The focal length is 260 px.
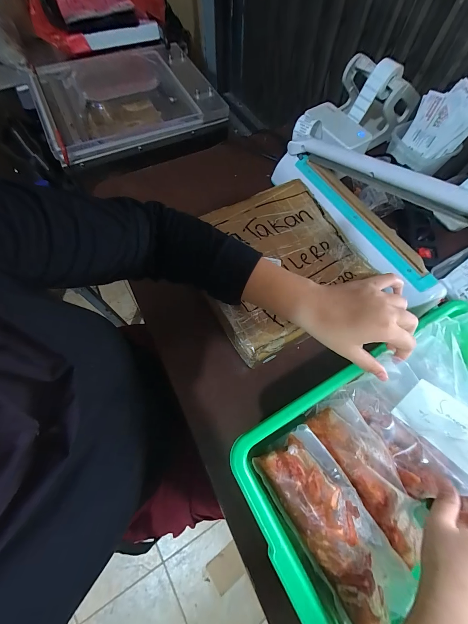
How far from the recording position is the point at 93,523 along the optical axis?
0.231 m

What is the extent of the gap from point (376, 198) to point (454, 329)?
12.85 inches

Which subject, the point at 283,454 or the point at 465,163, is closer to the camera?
the point at 283,454

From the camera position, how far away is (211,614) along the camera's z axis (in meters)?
0.842

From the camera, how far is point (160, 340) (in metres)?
0.437

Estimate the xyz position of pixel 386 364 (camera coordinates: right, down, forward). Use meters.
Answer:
(0.187, 0.065, 0.319)

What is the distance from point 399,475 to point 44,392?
0.409m

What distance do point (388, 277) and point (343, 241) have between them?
16.6cm

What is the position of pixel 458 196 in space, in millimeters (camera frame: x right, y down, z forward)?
(284, -146, 328)

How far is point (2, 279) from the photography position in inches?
8.48

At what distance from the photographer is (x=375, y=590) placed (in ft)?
0.842

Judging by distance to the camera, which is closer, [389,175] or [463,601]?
[463,601]

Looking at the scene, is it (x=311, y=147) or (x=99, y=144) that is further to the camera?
(x=99, y=144)

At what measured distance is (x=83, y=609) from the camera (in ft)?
2.777

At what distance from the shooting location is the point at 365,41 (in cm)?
76.5

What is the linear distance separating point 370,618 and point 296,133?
722mm

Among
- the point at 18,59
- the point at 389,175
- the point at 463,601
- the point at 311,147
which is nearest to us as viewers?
the point at 463,601

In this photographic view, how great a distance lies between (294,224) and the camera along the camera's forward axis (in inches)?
17.96

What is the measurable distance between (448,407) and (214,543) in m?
0.980

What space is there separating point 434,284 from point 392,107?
1.458 ft

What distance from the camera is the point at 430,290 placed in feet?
1.353

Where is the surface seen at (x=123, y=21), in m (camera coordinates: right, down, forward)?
(-0.321, -0.844, 0.752)

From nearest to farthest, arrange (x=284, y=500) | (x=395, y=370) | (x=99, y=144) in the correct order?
1. (x=284, y=500)
2. (x=395, y=370)
3. (x=99, y=144)
